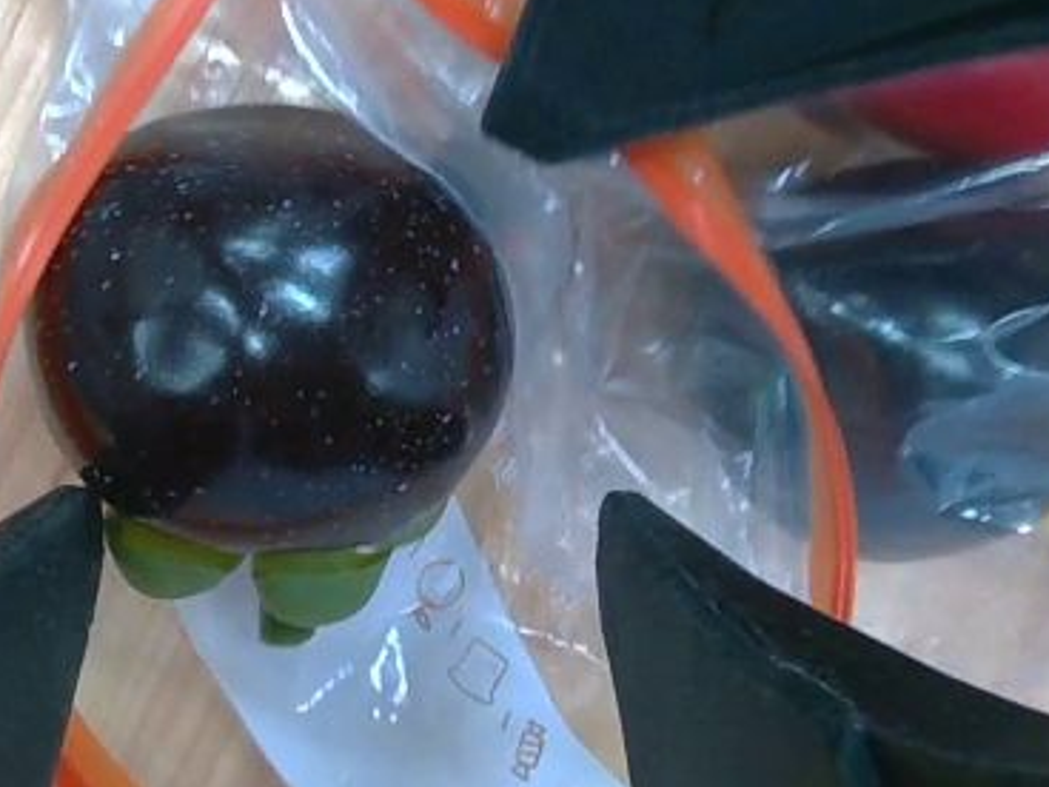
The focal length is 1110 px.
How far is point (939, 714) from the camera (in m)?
0.076
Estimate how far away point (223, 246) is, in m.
0.130
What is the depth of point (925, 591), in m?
0.227
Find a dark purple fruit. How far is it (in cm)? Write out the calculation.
Pixel: (272, 303)
Opposite edges: (77, 218), (468, 463)
Apparent size = sqrt((468 - 77)^2 + (463 - 218)^2) = 461 px
Real size ≈ 5.8 cm
Distance = focal length * real size / apparent size = 1110 * 5.8 / 461 = 14.0 cm
